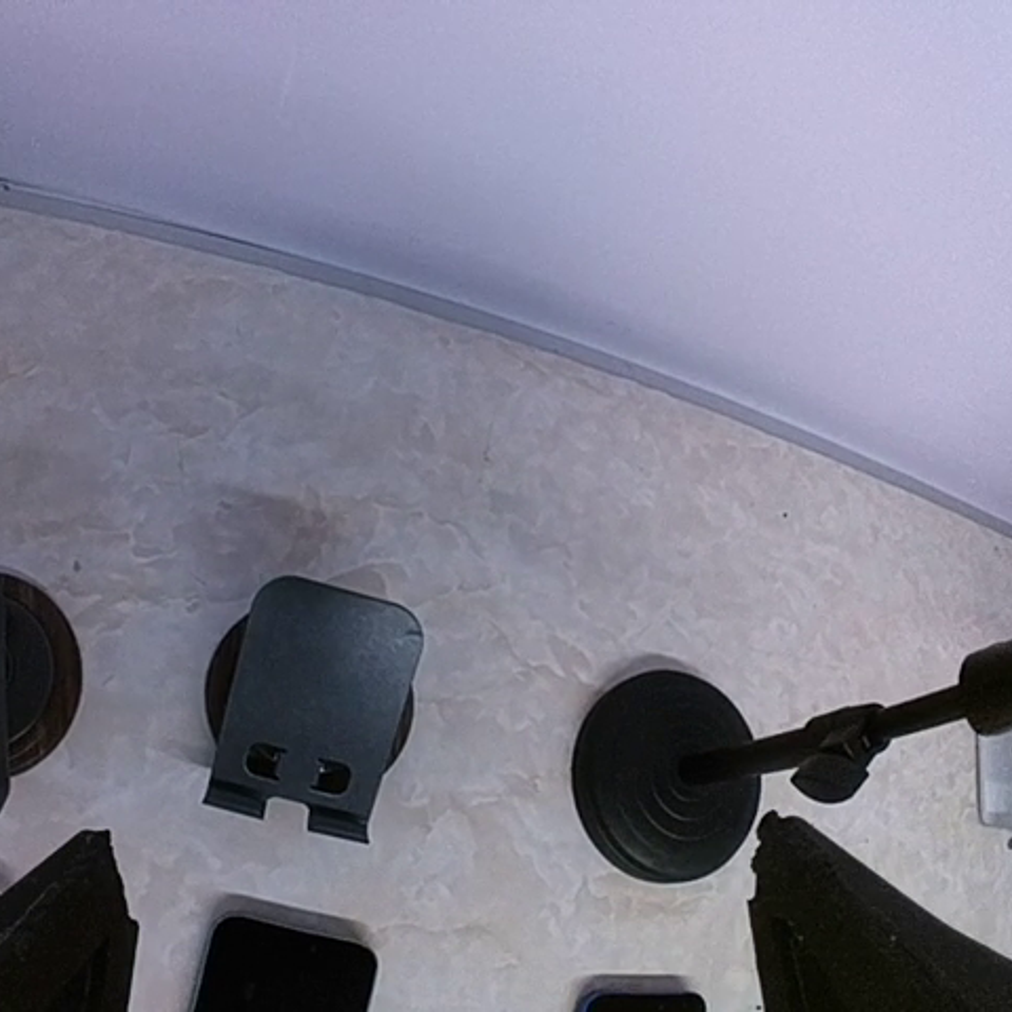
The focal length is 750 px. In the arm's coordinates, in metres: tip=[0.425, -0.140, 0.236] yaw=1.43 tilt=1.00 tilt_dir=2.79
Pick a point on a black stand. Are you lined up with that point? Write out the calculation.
Black stand: at (669, 764)
Where the gripper would land if lowered vertically: (269, 881)
Offset right in the image ≈ 0.190 m
Offset up in the image ≈ 0.052 m
Image right, in the arm's axes = (cos(yaw), sin(yaw)) = (cos(1.43), sin(1.43)) = (0.140, 0.990)
Image up, in the arm's axes = (-sin(yaw), cos(yaw)) = (-0.990, 0.140)
Move = offset right × image right + offset up × image up = 0.190 × (0.140, 0.990) + 0.052 × (-0.990, 0.140) = (-0.025, 0.195) m
Target = tip + move = (0.425, -0.140) + (-0.025, 0.195) = (0.400, 0.055) m
Length of the move = √((-0.025)² + 0.195²) = 0.197 m
Lined up (within 0.02 m)? 0.197 ≥ 0.02, so no
